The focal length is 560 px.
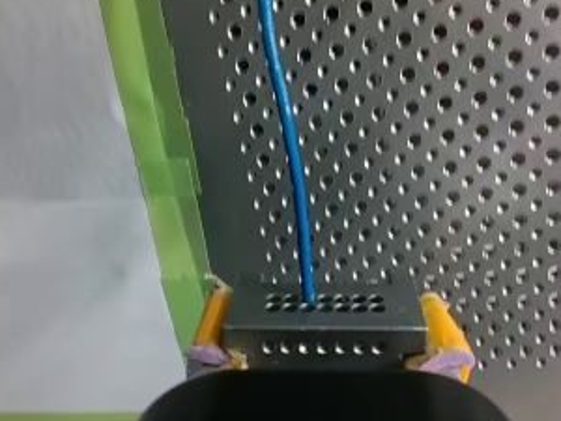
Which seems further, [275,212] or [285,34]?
[275,212]

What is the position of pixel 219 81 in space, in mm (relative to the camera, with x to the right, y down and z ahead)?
(-38, -82, 363)

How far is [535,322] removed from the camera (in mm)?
378

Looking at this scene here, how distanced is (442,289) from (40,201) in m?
0.31

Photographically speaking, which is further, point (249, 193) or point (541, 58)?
point (249, 193)

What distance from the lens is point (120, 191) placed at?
1.361 feet

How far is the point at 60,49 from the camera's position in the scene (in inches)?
15.16

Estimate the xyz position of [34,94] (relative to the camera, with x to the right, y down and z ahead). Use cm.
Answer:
(-17.0, -8.0, 40.7)

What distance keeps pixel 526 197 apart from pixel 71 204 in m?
0.32

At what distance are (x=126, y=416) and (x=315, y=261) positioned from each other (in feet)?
0.81

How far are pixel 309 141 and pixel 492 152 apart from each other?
115 mm

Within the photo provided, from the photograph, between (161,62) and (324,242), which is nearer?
(161,62)

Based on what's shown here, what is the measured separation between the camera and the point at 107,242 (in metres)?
0.43

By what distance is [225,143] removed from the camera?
1.242ft

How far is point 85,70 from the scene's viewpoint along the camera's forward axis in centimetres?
38.5

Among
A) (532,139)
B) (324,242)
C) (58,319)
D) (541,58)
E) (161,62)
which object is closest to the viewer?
(541,58)

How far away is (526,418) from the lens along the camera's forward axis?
0.41 meters

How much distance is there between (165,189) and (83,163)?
64 millimetres

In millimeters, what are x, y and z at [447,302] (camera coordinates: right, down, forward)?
(117, 64, 387)

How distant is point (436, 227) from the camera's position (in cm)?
36.8

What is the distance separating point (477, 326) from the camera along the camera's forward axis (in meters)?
0.39

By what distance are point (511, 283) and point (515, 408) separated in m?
0.11

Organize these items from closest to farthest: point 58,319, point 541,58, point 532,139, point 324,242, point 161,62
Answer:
point 541,58, point 532,139, point 161,62, point 324,242, point 58,319
